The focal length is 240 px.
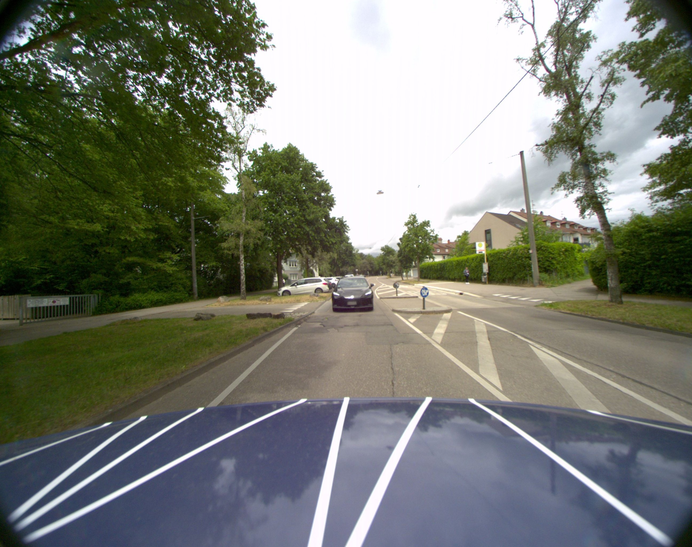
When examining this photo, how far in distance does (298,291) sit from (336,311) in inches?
438

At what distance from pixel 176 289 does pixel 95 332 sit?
10735 mm

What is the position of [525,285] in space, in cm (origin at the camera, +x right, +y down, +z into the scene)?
(1313, 65, 1793)

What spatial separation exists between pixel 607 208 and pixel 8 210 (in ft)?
77.1

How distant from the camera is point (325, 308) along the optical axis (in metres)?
12.4

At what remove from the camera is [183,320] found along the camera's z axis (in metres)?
10.6

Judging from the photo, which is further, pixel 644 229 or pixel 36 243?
pixel 36 243

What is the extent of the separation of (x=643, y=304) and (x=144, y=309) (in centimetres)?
2547

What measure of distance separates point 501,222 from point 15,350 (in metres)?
53.5

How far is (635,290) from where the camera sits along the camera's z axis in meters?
10.3

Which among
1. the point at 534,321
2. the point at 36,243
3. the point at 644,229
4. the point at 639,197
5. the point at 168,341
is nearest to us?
the point at 168,341

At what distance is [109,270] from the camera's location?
1591cm

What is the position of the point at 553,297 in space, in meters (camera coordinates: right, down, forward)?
(11.57, 1.17, 13.63)

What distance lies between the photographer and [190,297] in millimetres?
19842

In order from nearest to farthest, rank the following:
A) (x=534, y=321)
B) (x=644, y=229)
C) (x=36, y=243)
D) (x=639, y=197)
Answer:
1. (x=534, y=321)
2. (x=644, y=229)
3. (x=639, y=197)
4. (x=36, y=243)

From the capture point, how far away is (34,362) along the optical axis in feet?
17.3

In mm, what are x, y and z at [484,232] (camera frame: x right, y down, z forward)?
(26344, -8323, 46531)

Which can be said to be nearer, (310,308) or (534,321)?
(534,321)

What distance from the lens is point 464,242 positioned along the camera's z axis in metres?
39.6

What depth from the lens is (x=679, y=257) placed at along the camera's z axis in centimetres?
844

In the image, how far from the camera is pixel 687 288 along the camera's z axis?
342 inches

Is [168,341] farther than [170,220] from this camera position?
No

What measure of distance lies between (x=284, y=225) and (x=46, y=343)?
14.1 metres
